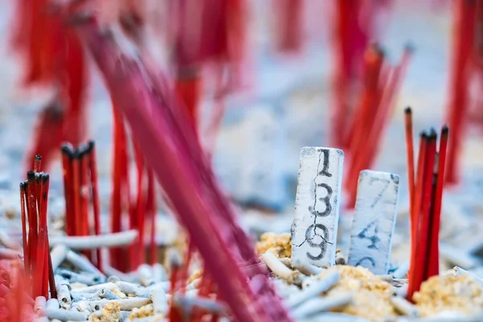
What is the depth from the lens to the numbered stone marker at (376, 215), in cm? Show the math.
Opposite edges: (383, 171), (370, 271)
Physical span parallel to the image plane ≈ 3.7 cm
Span in the image = √((383 - 370)² + (271 - 171)²) = 101 px
Focal length ≈ 1600 px
Depth = focal length · physical span / span in the image = 1600 · 3.7 / 101 = 58.6 cm
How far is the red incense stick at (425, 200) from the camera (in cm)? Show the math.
Opposite edges: (430, 132), (416, 291)
Physical span parallel to the image plane ≈ 5.5 cm
Span in the image = √((430 - 416)² + (291 - 132)²) = 160 px
Depth = focal length · physical span / span in the image = 1600 · 5.5 / 160 = 55.0 cm
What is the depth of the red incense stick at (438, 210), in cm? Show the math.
Opposite edges: (445, 125), (432, 276)
Physical span parallel to the image plane ≈ 5.3 cm
Span in the image = √((445 - 432)² + (276 - 125)²) = 152 px
Depth = focal length · physical span / span in the image = 1600 · 5.3 / 152 = 55.8 cm
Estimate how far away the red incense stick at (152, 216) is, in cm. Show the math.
Opposite edges: (150, 168), (151, 264)
Physical span parallel to the image plane ≈ 4.2 cm
Span in the image = √((151 - 150)² + (264 - 168)²) = 96 px
Depth = focal length · physical span / span in the image = 1600 · 4.2 / 96 = 70.0 cm
